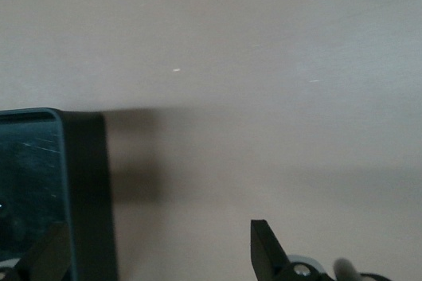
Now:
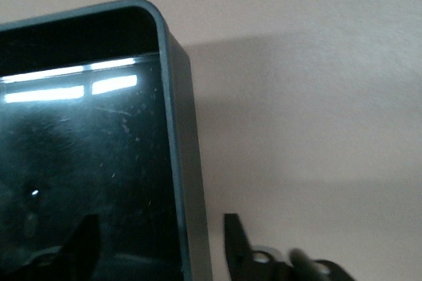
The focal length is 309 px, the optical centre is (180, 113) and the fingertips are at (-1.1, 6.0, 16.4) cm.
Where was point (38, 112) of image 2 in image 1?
[4, 149]
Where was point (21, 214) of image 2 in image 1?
out of view
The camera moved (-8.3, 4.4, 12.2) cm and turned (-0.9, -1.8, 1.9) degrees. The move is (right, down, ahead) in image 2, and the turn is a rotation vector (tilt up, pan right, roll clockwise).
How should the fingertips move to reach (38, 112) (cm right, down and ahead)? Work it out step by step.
In image 1: (4, 149)
Lens distortion: small
Corrected for the turn = (4, 149) rotated by (0.9, 1.8, -1.9) degrees = (18, 149)
Disparity in y = 149 - 112 = 37 px
Pixels from centre = 149 - 113 = 36 px
Depth = (focal length · move down - pixels from centre · move ahead) / disparity = (309 · 4.4 - 36 · 12.2) / 37 = (1359.6 - 439.2) / 37 = 920.4 / 37 = 24.9 cm
Right of the camera = (x - centre x) · depth / focal length = (38 - 180) · 24.9 / 309 = -11.4 cm
Down from the camera = (y - centre y) · depth / focal length = (112 - 113) · 24.9 / 309 = -0.1 cm
Offset = (right, down, depth) - fingertips = (-11.4, -0.1, 24.9) - (-1.1, 6.0, 16.4) = (-10.3, -6.1, 8.5) cm
Would the fingertips close on that exact spot? no
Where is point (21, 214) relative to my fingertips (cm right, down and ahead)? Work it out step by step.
In image 1: out of view, so can't triangulate
Depth ≈ 26.6 cm
Right of the camera ≈ -13.9 cm
Down from the camera ≈ 8.8 cm
Offset = (right, down, depth) - fingertips = (-13.9, 8.8, 26.6) - (-1.1, 6.0, 16.4) = (-12.8, 2.8, 10.2) cm
Would the fingertips close on that exact spot? no
